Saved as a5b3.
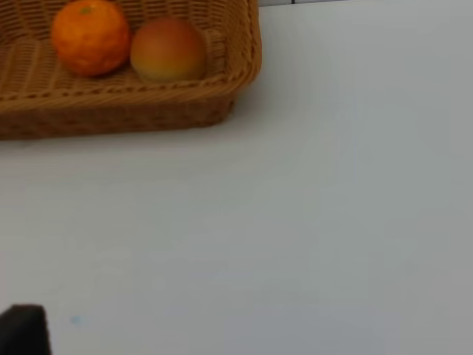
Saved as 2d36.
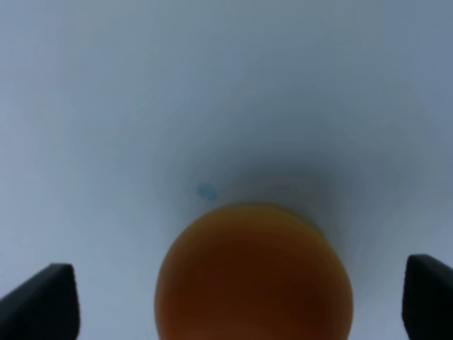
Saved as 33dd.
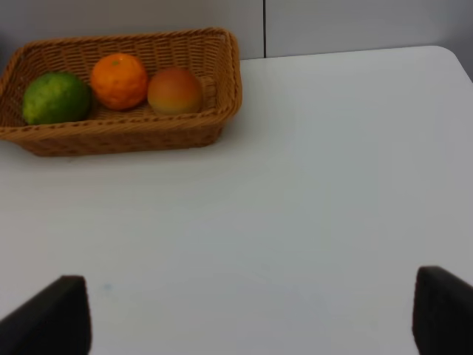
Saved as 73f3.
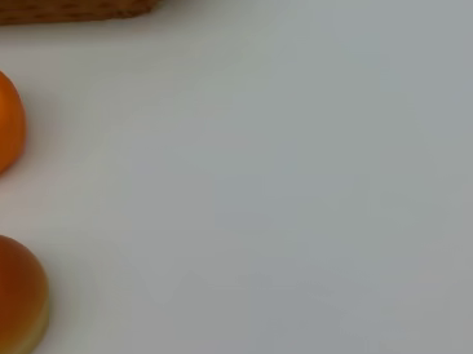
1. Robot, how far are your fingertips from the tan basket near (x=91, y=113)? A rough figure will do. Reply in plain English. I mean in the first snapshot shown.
43 cm.
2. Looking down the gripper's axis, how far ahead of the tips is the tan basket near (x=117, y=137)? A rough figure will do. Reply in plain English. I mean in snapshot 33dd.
Looks like 39 cm.
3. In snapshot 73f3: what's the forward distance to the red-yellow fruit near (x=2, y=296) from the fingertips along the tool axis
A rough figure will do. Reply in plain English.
About 19 cm.
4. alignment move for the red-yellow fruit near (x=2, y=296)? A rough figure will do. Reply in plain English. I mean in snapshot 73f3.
Correction is 10 cm left and 15 cm down.
